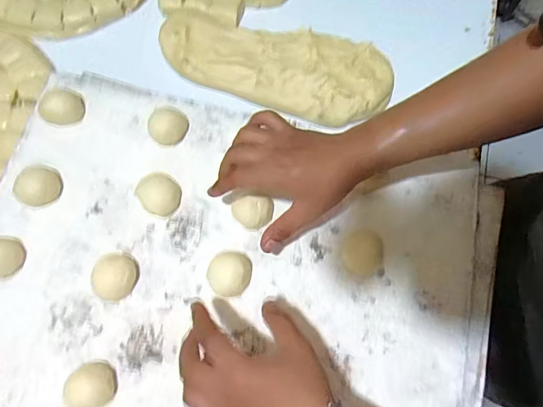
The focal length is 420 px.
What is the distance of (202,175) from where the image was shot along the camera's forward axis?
1.741 feet

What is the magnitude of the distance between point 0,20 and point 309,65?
48.3 centimetres

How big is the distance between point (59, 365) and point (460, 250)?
472 millimetres

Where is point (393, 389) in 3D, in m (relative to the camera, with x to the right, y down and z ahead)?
(0.133, 0.201, 0.455)

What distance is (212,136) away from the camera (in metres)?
0.548

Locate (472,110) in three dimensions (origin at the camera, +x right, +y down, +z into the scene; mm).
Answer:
(187, -87, 383)

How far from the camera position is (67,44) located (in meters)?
0.671

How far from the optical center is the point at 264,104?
0.642 m

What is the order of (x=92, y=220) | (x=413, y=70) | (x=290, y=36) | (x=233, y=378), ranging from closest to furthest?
1. (x=233, y=378)
2. (x=92, y=220)
3. (x=290, y=36)
4. (x=413, y=70)

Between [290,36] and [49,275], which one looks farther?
[290,36]

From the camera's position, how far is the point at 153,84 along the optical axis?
70.5 cm

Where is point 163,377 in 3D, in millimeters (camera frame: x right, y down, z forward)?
(-114, 186, 461)

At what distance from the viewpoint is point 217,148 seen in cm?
54.3

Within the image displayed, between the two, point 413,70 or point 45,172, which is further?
point 413,70

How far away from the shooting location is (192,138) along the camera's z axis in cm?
54.5

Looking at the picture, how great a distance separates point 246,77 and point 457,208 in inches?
13.77

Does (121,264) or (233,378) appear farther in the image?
(121,264)

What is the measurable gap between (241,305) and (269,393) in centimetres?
14.6

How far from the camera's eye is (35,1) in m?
0.687

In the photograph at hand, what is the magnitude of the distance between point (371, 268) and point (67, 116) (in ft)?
1.389

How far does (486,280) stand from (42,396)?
51.0cm

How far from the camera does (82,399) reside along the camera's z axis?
44.5cm

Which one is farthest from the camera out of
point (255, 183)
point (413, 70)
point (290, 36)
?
point (413, 70)
